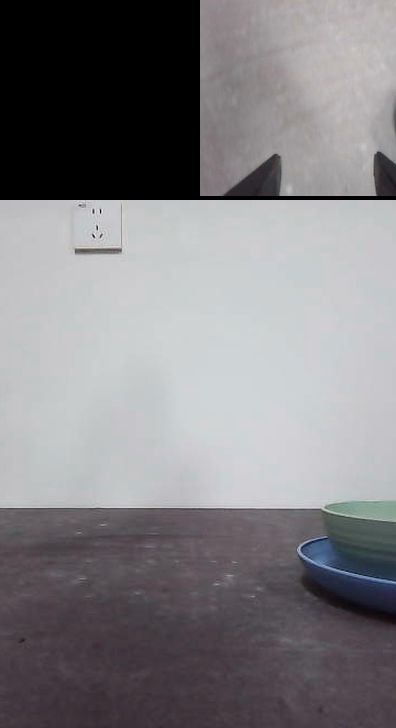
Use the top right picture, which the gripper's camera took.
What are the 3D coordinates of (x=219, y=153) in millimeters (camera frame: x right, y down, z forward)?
(-109, 77, 442)

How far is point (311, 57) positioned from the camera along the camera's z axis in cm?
51.5

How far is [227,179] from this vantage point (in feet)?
1.408

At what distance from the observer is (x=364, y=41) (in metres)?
0.537

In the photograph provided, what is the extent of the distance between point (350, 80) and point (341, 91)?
0.028 m

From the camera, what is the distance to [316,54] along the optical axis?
51.8 centimetres

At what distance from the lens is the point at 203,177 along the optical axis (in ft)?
1.407

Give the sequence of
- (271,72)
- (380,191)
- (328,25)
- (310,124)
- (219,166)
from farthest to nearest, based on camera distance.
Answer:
(328,25), (271,72), (310,124), (219,166), (380,191)

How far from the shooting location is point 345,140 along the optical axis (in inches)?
18.16

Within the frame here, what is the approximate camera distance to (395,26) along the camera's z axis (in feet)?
1.824

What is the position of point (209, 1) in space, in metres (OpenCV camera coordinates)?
(-0.153, -0.168, 0.541)

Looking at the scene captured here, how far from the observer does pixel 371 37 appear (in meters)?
0.542

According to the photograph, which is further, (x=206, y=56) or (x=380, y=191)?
(x=206, y=56)

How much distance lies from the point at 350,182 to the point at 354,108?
0.384 feet

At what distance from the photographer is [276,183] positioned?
4.49 inches

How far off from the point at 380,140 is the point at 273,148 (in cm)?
16.4

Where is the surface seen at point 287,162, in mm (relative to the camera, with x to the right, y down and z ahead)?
(-14, 93, 441)

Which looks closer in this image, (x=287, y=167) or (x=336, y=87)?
(x=287, y=167)

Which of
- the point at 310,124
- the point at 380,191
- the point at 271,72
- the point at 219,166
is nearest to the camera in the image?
the point at 380,191

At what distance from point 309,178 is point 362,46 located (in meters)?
0.248

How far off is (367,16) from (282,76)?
0.676 feet

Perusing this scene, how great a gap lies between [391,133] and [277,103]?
18.5cm

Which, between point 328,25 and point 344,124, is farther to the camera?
point 328,25
